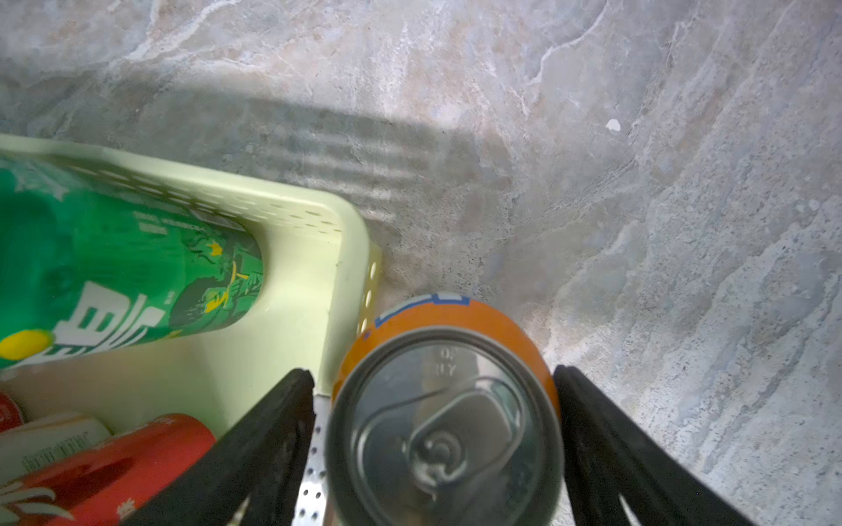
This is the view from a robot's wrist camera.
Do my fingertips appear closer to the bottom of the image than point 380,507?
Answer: no
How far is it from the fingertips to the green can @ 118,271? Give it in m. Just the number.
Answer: 0.121
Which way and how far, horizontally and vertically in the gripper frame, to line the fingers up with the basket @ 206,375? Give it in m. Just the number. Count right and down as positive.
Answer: [-0.135, +0.051]
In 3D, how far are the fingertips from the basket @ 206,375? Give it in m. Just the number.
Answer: 0.159
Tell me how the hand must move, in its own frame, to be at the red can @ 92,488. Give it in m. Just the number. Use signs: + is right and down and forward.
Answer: [-0.141, +0.048, +0.007]
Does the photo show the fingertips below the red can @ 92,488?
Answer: no
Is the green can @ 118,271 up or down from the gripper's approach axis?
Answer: up
